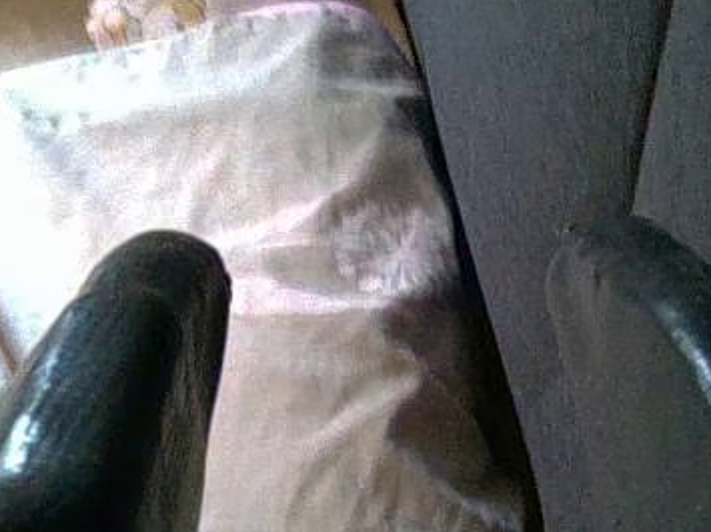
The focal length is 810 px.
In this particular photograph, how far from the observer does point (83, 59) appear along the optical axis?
51.9cm

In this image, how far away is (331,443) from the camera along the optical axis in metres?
0.28

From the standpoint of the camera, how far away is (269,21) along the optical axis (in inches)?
19.09

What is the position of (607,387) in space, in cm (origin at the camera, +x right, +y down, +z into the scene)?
(2.8, 1.4, 8.8)

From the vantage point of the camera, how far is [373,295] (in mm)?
332

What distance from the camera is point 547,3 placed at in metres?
0.23

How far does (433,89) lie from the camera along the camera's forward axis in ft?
1.47

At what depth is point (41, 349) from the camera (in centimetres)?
6.9

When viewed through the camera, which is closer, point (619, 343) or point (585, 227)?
point (619, 343)

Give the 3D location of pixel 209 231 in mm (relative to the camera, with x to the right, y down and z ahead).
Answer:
(-66, -15, 372)

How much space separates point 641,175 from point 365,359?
0.517ft

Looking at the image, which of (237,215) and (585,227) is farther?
(237,215)

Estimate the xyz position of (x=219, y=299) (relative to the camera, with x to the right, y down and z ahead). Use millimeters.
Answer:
(-16, 4, 95)

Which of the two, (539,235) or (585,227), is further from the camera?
(539,235)

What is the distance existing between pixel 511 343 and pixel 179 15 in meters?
0.46

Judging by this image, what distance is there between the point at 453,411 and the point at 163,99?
0.25m

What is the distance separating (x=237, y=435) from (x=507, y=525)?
0.11m

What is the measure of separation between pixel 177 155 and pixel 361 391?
0.18 meters

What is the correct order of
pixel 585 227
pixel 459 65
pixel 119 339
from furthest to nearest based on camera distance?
pixel 459 65, pixel 585 227, pixel 119 339

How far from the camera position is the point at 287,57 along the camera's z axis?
45.0 cm

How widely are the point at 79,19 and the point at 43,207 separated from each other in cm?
42.2

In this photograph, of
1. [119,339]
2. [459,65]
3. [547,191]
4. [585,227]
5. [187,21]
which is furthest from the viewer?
[187,21]

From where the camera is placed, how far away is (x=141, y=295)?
0.243ft
